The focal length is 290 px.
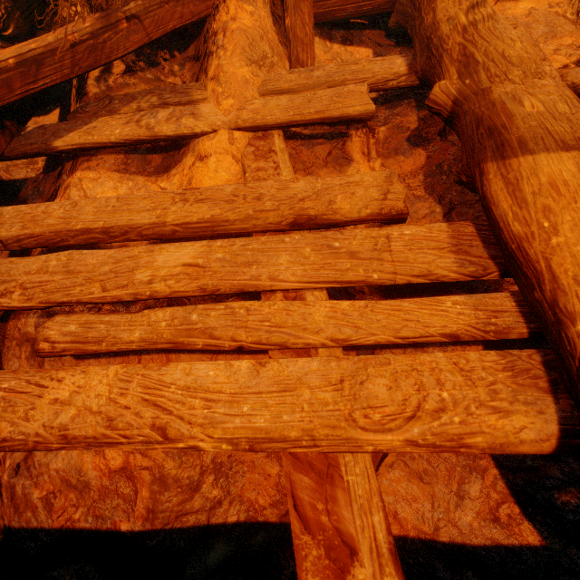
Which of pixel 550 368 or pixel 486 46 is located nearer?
pixel 550 368

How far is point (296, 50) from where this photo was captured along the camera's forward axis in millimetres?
1829

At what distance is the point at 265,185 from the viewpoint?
4.14 feet

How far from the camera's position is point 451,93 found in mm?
1135

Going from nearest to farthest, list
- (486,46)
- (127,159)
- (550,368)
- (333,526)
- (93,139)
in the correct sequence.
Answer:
(333,526), (550,368), (486,46), (93,139), (127,159)

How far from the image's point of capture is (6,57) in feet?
4.78

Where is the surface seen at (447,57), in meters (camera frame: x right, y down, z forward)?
(0.66, -0.97, 1.21)

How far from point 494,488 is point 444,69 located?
1644mm

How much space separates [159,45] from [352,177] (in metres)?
1.92

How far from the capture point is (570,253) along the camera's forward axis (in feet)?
2.32

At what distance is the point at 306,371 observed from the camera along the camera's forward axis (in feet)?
2.80

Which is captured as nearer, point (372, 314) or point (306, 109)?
point (372, 314)

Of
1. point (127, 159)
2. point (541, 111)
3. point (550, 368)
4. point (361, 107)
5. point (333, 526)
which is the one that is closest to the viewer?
point (333, 526)

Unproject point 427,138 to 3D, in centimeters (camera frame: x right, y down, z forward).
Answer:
(77, -85, 162)

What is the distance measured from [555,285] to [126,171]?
81.9 inches

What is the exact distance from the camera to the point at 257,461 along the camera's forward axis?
128 centimetres

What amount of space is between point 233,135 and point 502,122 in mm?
1204

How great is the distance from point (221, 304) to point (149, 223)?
20.9 inches

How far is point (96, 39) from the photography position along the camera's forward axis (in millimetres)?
1592

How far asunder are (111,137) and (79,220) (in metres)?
0.65

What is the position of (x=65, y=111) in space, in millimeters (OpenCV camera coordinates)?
(-1680, -1334, 2172)

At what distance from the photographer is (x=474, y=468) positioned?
1079 mm

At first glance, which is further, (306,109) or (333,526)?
(306,109)
